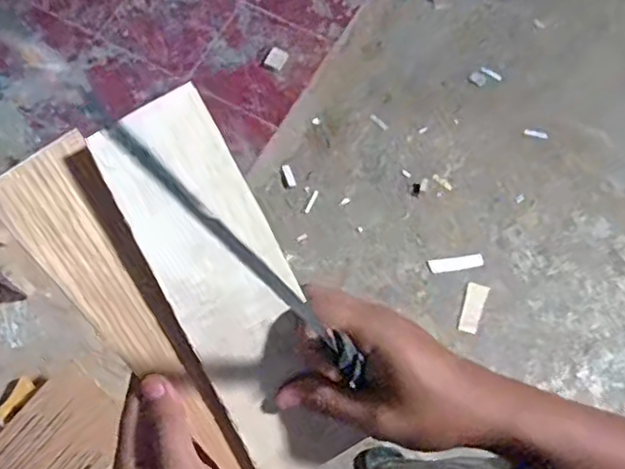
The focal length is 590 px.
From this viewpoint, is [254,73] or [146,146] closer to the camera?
[146,146]

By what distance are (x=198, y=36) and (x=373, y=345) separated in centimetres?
155.2

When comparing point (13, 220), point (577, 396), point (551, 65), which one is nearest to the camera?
point (13, 220)

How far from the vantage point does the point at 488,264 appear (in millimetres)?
1594

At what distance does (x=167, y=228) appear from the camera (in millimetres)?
323

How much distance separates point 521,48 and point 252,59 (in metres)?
0.80

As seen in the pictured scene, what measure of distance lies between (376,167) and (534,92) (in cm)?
51.9

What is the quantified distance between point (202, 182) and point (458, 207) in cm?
141.2

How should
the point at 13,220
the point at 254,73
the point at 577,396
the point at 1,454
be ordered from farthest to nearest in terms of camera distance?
the point at 254,73
the point at 577,396
the point at 1,454
the point at 13,220

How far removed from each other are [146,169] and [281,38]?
4.847 ft

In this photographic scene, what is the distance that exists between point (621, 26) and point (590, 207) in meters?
0.58

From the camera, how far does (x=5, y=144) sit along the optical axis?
1581 millimetres

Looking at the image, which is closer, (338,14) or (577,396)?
(577,396)

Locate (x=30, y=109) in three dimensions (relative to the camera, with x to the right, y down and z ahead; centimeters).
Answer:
(-79.0, -34.2, 163.3)

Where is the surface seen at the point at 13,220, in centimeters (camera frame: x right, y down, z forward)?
(-15.7, -0.7, 29.9)

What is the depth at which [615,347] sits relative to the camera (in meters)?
1.52

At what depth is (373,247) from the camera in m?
1.62

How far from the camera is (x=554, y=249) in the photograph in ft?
5.31

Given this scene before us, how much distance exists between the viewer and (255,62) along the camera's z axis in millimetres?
1680

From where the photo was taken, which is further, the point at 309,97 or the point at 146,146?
the point at 309,97

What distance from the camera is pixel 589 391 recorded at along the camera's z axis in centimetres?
148.8

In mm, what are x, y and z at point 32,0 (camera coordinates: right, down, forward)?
(-834, -682, 1769)

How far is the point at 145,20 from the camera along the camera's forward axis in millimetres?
1708
